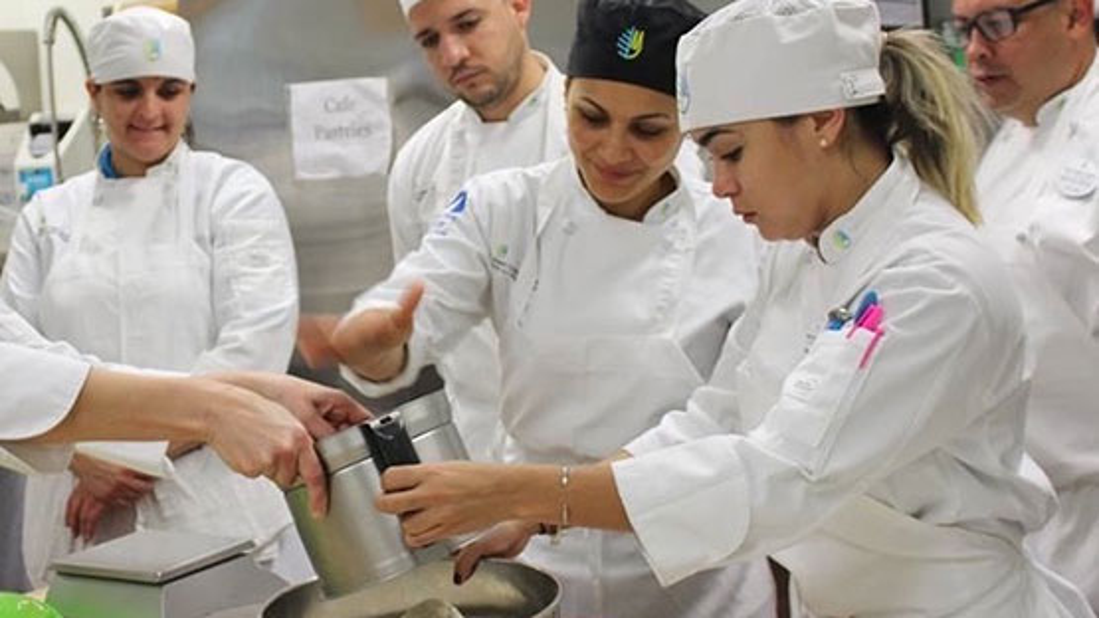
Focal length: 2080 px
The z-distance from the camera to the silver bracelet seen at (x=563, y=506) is 79.7 in.
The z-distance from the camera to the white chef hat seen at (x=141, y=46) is 129.0 in.
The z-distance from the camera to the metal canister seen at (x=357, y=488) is 75.4 in.
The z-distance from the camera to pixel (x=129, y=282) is 126.2 in.
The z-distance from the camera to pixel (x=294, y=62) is 149.6 in.
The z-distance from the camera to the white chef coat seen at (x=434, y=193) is 125.2 in.
